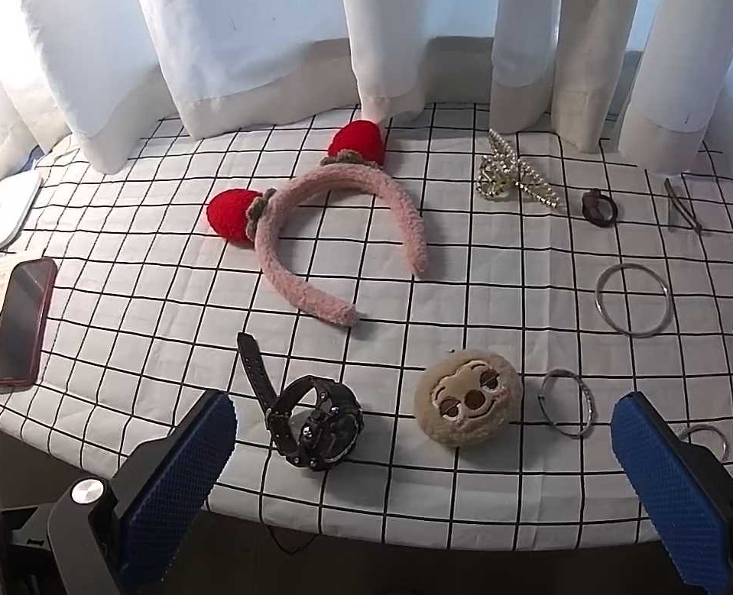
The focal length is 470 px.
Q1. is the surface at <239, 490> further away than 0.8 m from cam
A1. No.

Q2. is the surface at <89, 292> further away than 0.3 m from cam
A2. Yes.

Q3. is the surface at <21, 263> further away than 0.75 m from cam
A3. No.

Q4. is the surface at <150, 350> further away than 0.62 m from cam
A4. No.

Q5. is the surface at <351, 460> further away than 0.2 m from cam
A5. Yes.

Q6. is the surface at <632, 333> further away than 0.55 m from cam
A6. No.

